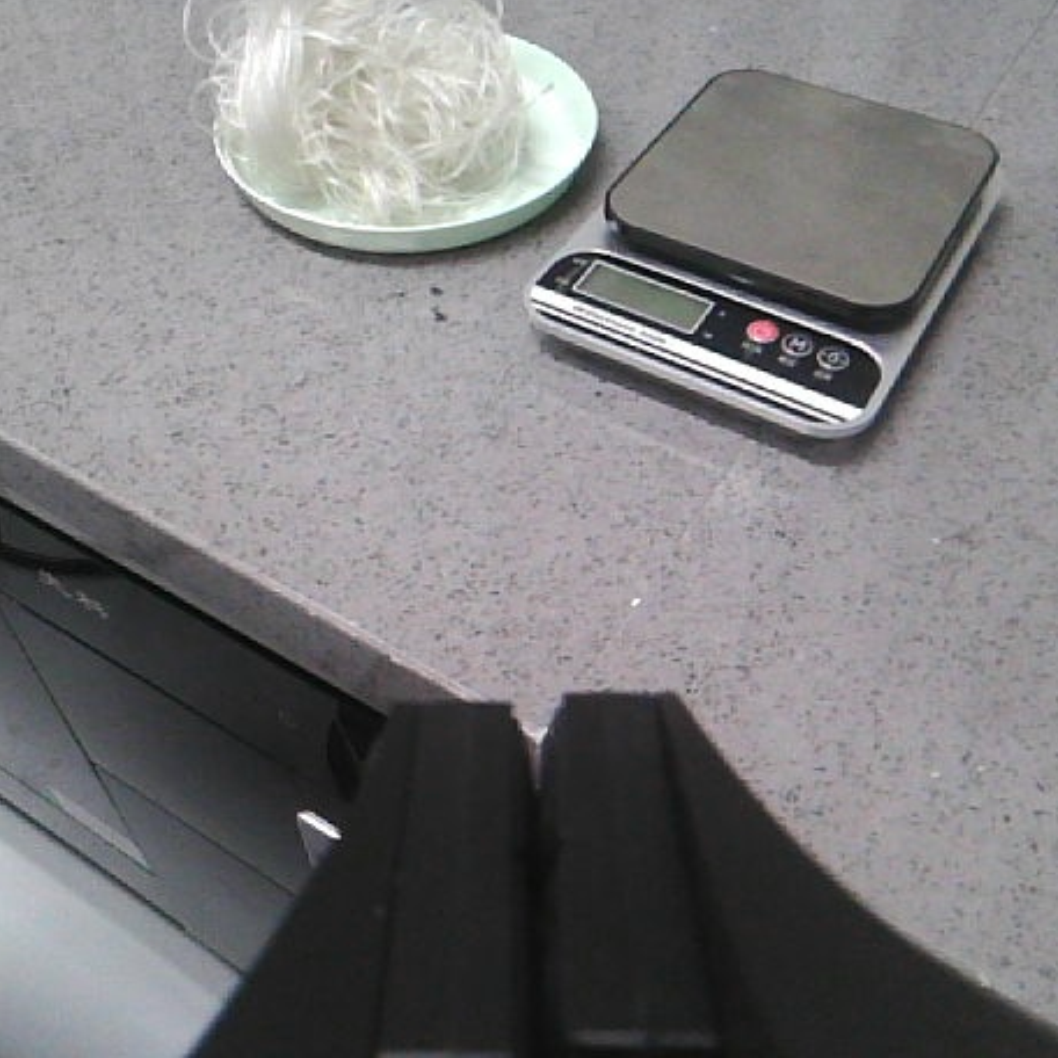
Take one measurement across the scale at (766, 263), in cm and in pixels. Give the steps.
Real size ≈ 14.1 cm
Edges: (621, 177), (938, 303)
Size in pixels = √((938 − 621)² + (303 − 177)²) = 341 px
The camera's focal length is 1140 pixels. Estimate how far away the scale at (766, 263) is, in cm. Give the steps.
Distance from the camera = focal length × real size / size in pixels = 1140 × 14.1 / 341 = 47.1 cm
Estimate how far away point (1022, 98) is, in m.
0.604
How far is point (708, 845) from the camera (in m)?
0.088
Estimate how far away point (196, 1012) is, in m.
1.113
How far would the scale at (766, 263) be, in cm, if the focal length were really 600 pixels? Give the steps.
Distance from the camera = focal length × real size / size in pixels = 600 × 14.1 / 341 = 24.8 cm
